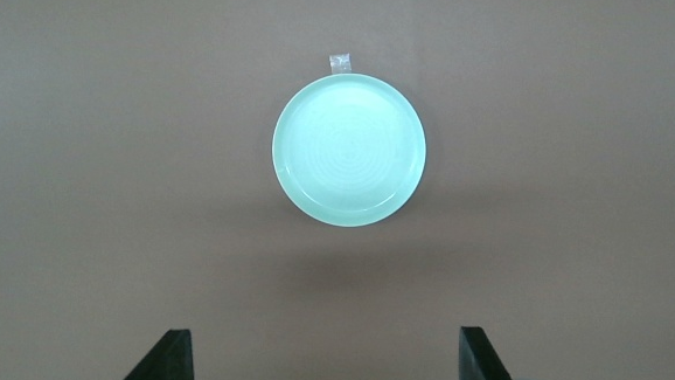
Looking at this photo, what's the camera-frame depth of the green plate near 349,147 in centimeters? I'd say 55.9 cm.
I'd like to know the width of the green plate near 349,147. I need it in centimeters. It's about 18.5 cm across.
